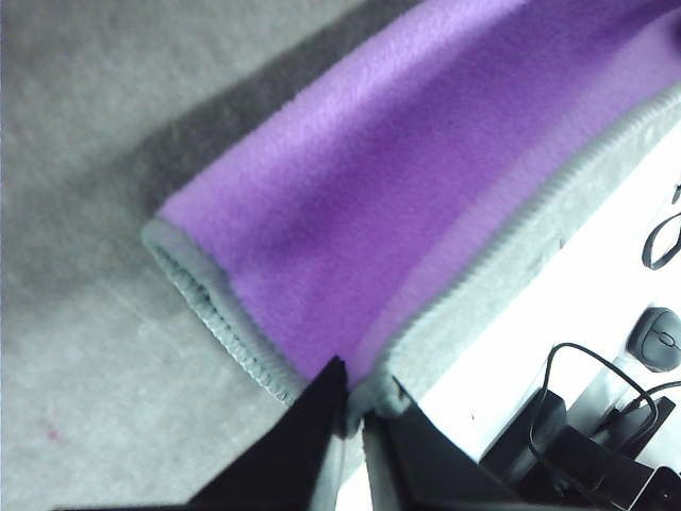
Input: Say the depth of point (263, 404). Use centimetres. Round it.
Output: ~19cm
Input: Please report the distance between the lens and the light grey stitched edging near (229, 330). Use centimetres. Round it.
Output: ~15cm
Input: Could you estimate how far point (247, 106) is from the camera, in centimetres? Round it.
Output: ~14cm
Input: Determine the distance from point (430, 413) to the light grey stitched edging near (229, 330). Use centimetres. Round it.
Output: ~16cm
Input: Depth of point (308, 154) from the viewer, in centimetres? Round it.
Output: ~15cm
Input: Range to point (100, 198), in centimetres? Round it.
Output: ~12cm
Input: Find the distance between point (136, 21) and the camera. Use centimetres. Round it.
Output: ~11cm
